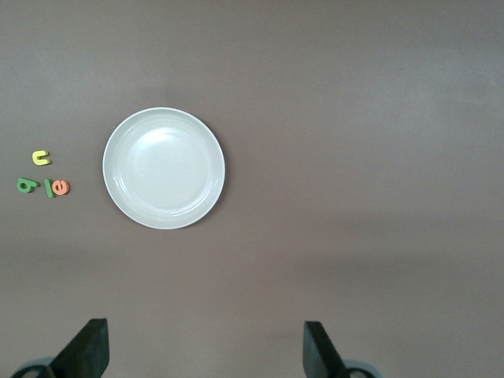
Left or right of the gripper: the plate at pixel (162, 159)?
A) left B) right
Answer:
A
After a 67 centimetres push forward along its pointing axis, is the end effector still shy of the plate at pixel (162, 159)?
A) Yes B) No
Answer:
B
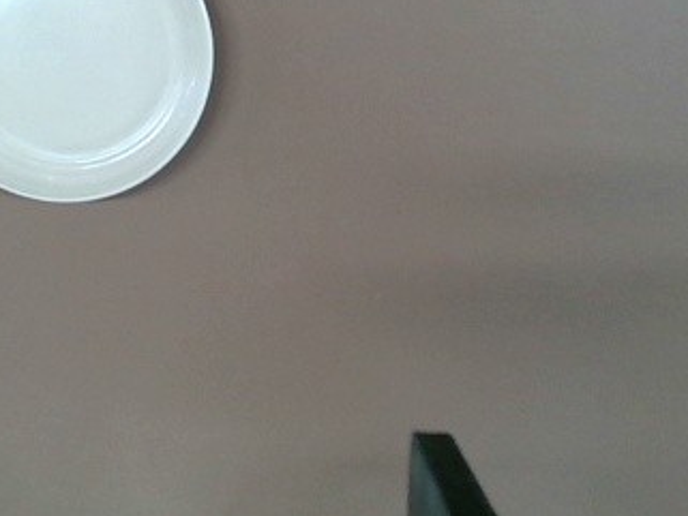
Left or right of the gripper: the plate at pixel (58, 22)?
A) left B) right
Answer:
A
After a 91 centimetres push forward along its pointing axis, is the end effector still shy of the plate at pixel (58, 22)?
A) No B) Yes
Answer:
A
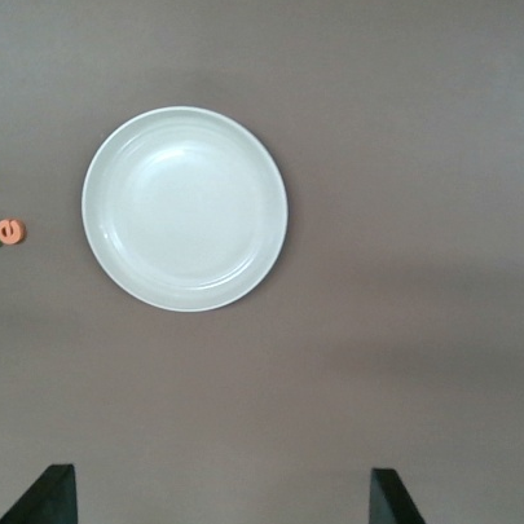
Left or right of the gripper: the plate at pixel (184, 194)?
A) right B) left
Answer:
B
After a 70 centimetres push forward along its pointing axis, is the end effector still shy of the plate at pixel (184, 194)?
A) No B) Yes
Answer:
A
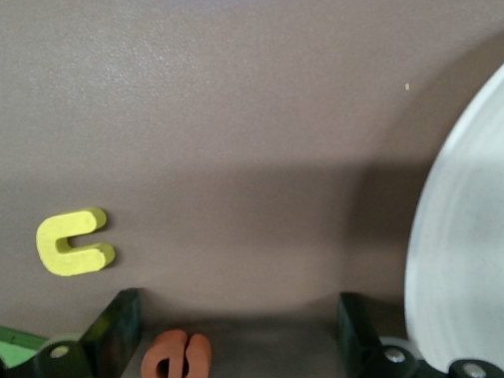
Left or right of the gripper: the plate at pixel (495, 268)?
A) left B) right
Answer:
B
